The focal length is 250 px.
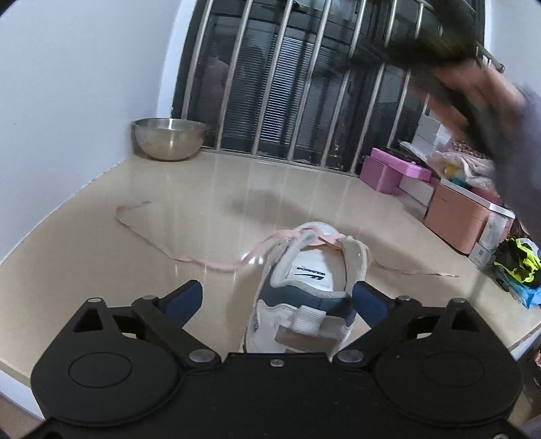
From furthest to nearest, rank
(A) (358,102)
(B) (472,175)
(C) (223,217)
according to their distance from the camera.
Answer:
(A) (358,102) > (B) (472,175) > (C) (223,217)

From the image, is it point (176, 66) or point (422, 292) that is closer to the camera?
point (422, 292)

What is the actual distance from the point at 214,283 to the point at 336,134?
2.525 ft

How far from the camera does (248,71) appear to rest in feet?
2.310

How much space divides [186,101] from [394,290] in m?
0.758

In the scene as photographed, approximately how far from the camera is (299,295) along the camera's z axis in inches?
5.16

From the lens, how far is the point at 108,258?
9.66 inches

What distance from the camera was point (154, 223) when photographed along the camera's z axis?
337 mm

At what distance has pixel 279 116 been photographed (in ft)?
2.586

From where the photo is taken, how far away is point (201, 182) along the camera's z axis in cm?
51.5

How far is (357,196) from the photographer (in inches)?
26.60

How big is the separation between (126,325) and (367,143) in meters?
0.943

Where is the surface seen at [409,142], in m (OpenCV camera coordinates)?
(0.524, -0.321, 0.864)

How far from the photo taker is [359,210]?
57.3 cm

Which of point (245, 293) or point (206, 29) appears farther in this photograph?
point (206, 29)

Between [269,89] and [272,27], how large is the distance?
0.781 feet

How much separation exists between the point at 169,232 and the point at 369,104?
2.580ft

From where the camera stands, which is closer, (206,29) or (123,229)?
(123,229)

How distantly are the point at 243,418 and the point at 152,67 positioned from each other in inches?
32.21

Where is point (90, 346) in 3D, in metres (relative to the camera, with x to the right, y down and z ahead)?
(-0.051, 0.034, 0.049)

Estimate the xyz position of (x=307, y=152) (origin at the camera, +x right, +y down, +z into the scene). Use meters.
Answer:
(0.108, -0.252, 0.867)

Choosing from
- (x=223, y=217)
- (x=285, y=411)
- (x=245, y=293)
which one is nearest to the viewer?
(x=285, y=411)

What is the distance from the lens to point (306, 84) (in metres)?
0.730
